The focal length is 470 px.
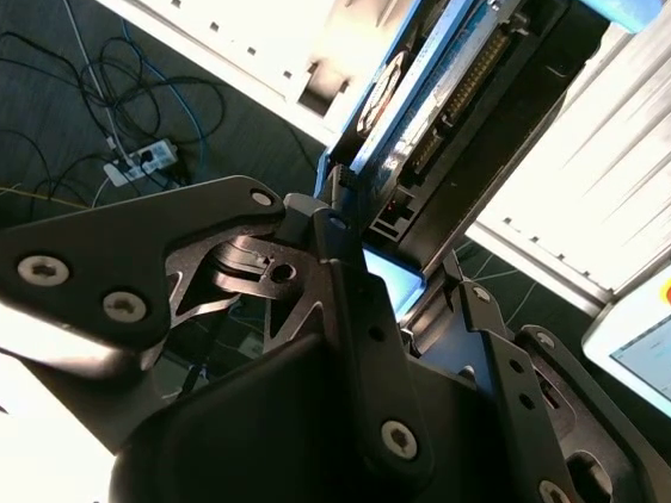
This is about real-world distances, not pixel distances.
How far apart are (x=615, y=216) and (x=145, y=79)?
48.55 inches

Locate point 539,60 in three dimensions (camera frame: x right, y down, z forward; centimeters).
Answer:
(4.8, -4.5, 10.9)

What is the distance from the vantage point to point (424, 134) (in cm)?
12.4

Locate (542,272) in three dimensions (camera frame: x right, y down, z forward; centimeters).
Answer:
(24.1, 2.4, 54.6)

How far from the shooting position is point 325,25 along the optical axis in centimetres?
42.4

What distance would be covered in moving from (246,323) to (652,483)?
173.1 cm

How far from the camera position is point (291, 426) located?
68 mm

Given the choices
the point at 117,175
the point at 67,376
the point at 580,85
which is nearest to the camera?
the point at 67,376

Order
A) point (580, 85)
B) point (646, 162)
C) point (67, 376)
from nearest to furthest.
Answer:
point (67, 376)
point (580, 85)
point (646, 162)

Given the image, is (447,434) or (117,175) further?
(117,175)

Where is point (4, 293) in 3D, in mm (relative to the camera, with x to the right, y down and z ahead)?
(-43, 5, 61)

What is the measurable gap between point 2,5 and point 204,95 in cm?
55.3

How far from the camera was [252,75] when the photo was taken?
18.25 inches

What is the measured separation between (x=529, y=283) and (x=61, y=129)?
153.4cm

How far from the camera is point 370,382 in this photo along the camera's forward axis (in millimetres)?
75

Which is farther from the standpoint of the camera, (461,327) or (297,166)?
(297,166)

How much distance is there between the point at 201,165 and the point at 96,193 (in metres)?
0.373

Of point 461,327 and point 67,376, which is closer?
point 67,376

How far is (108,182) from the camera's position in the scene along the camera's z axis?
1477 mm

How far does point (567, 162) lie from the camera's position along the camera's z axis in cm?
47.6

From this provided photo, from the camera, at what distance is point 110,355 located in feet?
0.208

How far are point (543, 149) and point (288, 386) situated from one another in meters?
0.471

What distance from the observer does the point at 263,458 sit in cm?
6.2
